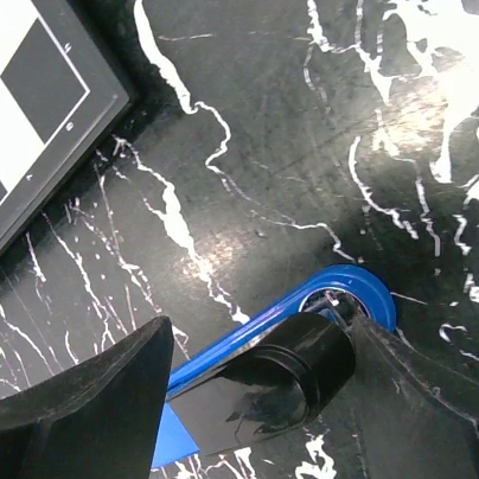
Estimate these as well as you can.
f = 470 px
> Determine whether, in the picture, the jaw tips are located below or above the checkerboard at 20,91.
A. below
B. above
A. below
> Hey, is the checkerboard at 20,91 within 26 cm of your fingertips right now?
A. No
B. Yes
B. Yes
